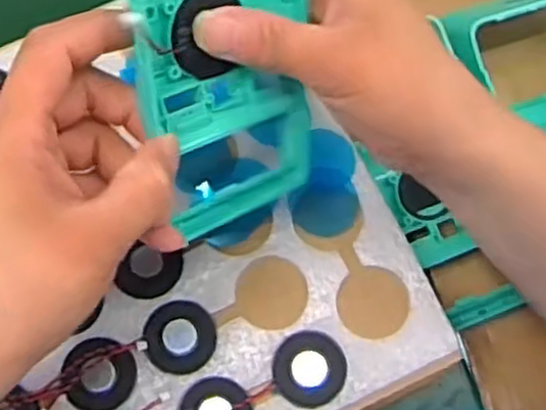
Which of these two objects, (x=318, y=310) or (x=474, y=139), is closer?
(x=474, y=139)

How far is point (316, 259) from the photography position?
377 mm

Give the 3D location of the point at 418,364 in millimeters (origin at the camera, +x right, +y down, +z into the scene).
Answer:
(69, 75, 366)

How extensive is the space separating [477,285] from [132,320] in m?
0.201

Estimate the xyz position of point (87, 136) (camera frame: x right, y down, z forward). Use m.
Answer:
(-0.071, -0.026, 0.297)

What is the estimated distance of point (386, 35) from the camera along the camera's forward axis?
29.4 centimetres

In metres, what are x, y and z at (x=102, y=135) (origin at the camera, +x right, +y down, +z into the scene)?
(-0.066, -0.027, 0.299)

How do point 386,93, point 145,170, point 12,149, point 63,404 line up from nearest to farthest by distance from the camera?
point 12,149 → point 145,170 → point 386,93 → point 63,404

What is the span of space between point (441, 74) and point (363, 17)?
0.119 ft

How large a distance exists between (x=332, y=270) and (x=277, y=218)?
0.037 m

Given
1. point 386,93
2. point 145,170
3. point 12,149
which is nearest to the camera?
point 12,149

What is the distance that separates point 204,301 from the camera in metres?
0.369

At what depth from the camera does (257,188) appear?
341 millimetres

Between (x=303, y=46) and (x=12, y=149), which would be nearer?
(x=12, y=149)

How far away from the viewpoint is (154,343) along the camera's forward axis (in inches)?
14.30

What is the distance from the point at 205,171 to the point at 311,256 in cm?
6.8

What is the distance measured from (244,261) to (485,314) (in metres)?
0.155

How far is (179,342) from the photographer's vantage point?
36.1 centimetres

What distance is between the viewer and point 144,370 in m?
0.358

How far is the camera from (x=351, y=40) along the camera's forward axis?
294 millimetres

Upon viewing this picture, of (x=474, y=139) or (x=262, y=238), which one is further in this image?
(x=262, y=238)

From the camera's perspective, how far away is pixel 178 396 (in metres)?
0.356

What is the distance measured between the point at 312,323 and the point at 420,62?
13.5cm
